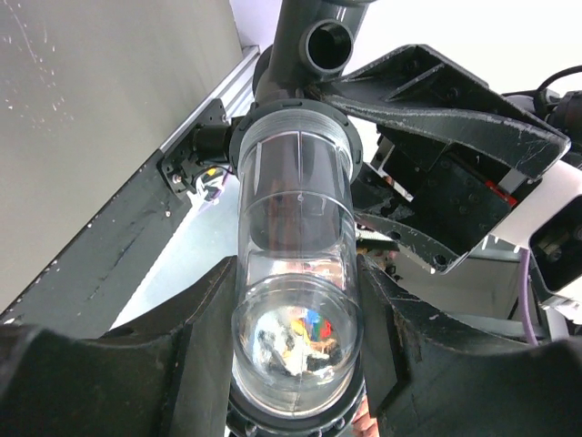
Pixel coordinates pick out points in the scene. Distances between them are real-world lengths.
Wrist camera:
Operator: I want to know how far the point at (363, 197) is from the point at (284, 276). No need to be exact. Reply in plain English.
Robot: About 13 centimetres apart.
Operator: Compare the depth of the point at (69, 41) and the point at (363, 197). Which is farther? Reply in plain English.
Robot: The point at (69, 41) is the farther one.
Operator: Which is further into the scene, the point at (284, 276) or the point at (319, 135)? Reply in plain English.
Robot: The point at (319, 135) sits farther back.
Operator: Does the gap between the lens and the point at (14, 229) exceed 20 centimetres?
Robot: Yep.
